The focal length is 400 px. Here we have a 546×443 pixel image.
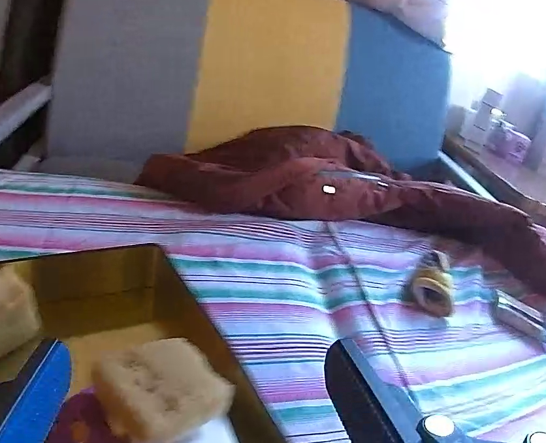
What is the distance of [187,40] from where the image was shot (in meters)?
0.908

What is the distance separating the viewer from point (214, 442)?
0.633 feet

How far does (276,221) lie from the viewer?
509 millimetres

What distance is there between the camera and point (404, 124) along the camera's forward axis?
3.612 feet

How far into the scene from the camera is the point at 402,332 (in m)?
0.396

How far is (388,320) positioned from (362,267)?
0.292 feet

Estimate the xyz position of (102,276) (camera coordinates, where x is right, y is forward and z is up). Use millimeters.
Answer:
(-143, 317, -47)

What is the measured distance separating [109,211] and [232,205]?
147 millimetres

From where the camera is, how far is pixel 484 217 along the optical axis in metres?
0.601

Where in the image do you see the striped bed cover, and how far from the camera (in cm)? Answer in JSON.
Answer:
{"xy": [89, 220], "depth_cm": 41.6}

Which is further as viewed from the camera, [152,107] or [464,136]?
[464,136]

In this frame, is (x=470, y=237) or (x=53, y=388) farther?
(x=470, y=237)

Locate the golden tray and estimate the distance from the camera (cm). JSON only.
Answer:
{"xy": [258, 436], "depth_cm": 22.3}

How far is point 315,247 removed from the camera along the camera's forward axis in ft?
1.641

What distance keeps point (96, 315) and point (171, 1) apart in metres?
0.857

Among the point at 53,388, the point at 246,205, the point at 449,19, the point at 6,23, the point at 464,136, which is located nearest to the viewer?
the point at 53,388

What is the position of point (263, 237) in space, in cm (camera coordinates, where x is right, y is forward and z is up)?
(-1.1, 47.7, -1.9)

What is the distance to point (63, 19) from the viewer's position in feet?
2.709

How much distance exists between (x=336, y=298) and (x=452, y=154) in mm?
1124
